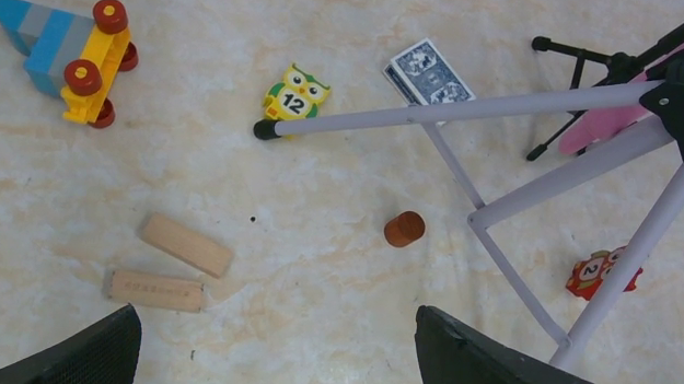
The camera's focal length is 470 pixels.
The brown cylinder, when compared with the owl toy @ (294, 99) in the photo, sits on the right.
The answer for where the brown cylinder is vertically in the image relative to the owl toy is down.
